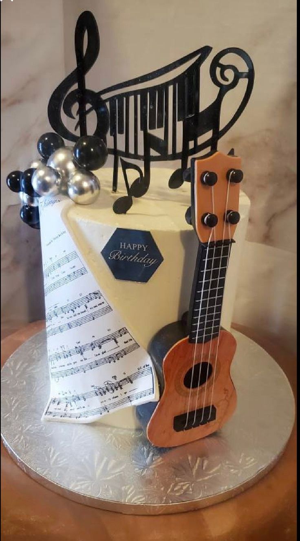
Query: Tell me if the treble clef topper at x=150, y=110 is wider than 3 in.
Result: yes
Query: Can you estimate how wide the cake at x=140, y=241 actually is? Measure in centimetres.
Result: about 21.6 cm
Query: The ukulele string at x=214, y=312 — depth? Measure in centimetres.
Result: about 72.0 cm
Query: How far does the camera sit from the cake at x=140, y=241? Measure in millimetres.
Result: about 689 mm
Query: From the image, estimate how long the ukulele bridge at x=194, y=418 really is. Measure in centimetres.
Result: about 4.7 cm
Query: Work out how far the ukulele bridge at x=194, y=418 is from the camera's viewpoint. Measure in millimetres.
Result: about 760 mm
